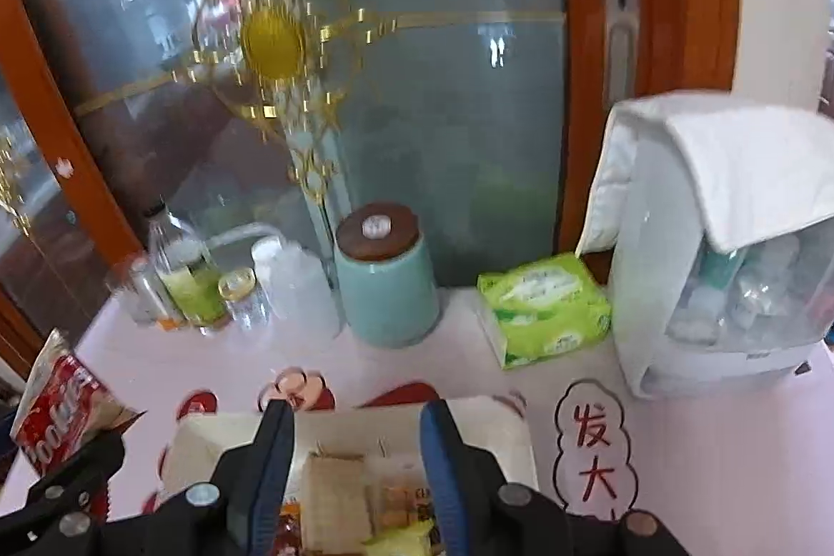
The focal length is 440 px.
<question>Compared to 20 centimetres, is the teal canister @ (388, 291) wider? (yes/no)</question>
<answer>No</answer>
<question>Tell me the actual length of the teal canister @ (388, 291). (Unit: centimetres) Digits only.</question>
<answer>16.6</answer>
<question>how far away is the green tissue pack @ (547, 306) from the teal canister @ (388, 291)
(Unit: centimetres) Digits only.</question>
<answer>16.7</answer>
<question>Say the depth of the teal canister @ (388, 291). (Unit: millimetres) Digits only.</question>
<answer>451</answer>
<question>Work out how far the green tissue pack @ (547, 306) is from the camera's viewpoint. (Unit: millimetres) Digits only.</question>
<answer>420</answer>
